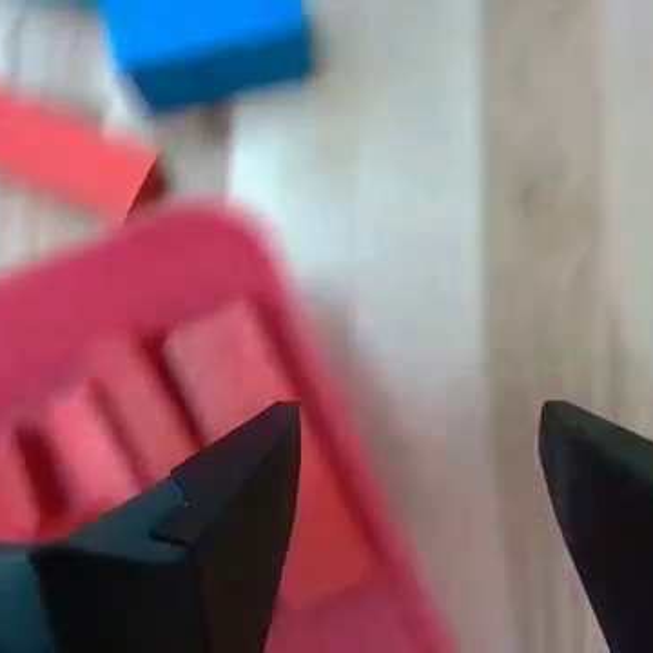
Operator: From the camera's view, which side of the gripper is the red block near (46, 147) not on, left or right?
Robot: right
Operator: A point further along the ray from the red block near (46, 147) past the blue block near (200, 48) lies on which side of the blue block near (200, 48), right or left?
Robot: right
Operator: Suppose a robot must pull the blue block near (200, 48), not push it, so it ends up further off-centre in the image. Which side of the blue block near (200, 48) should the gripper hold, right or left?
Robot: left
